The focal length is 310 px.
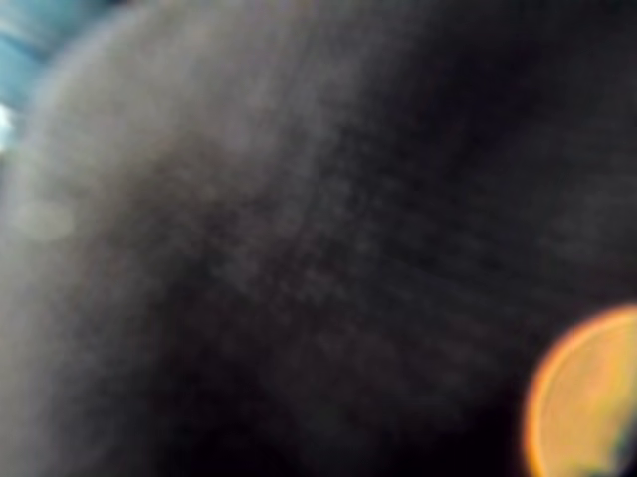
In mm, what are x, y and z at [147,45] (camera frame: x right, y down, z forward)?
(-55, -74, 112)

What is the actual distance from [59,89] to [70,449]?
0.385 ft

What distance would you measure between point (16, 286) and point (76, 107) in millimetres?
62

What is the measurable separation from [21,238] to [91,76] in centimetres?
6.0

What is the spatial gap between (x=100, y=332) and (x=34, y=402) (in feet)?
0.082

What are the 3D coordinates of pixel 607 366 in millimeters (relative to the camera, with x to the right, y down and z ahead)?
(111, 41, 113)

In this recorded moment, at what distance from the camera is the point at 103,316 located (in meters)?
0.100

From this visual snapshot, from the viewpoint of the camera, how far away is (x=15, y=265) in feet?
0.324

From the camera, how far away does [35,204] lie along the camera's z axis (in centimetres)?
10.1

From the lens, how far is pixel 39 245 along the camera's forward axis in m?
0.099

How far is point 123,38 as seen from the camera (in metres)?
0.111

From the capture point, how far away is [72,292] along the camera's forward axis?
98mm

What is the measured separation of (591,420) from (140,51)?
7.55 inches

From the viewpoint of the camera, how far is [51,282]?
0.321 feet

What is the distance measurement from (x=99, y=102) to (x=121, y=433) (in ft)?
0.358

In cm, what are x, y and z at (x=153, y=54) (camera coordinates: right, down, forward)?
(-5.3, -7.1, 11.2)

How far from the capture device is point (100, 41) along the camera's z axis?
110 millimetres

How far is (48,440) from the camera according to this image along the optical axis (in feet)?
0.294
